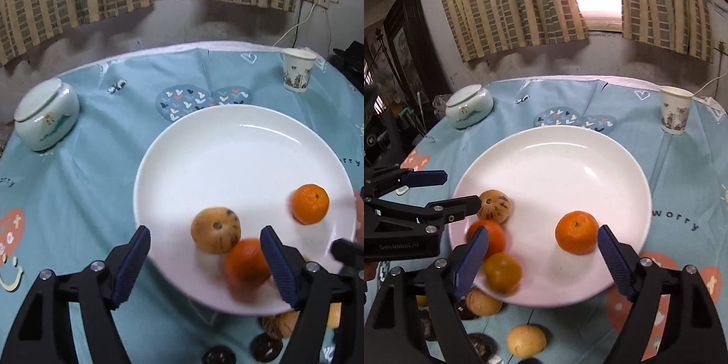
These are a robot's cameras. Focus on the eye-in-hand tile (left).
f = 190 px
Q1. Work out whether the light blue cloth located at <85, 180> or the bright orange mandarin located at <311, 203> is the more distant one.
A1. the light blue cloth

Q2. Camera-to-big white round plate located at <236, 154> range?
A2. about 0.24 metres

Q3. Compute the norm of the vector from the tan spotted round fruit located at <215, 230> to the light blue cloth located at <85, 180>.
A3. about 0.18 metres

